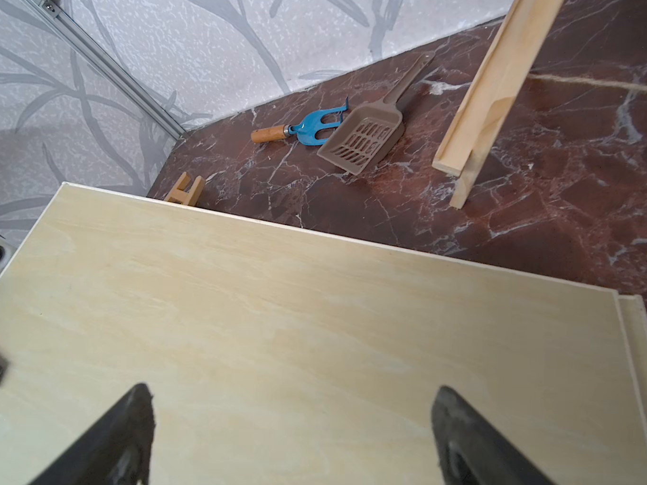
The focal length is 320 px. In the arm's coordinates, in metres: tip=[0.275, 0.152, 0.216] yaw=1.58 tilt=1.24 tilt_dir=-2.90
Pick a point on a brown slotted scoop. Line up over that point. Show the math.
Brown slotted scoop: pixel (370, 129)
Where the gripper would land: (456, 464)
Gap right in the image ≈ 0.001 m
Gap up in the image ≈ 0.350 m
Image right, in the arm's axes = (cos(yaw), sin(yaw)) = (cos(1.58), sin(1.58)) = (-0.009, 1.000)
Image up, in the arm's axes = (-sin(yaw), cos(yaw)) = (-1.000, -0.009)
Move = gap right × image right + gap up × image up = 0.001 × (-0.009, 1.000) + 0.350 × (-1.000, -0.009) = (-0.350, -0.002) m
New position = tip + move = (0.275, 0.152) + (-0.350, -0.002) = (-0.075, 0.150) m
Distance to move = √((-0.350)² + (-0.002)²) = 0.350 m
Lined up before the move (within 0.02 m)? 0.350 ≥ 0.02, so no
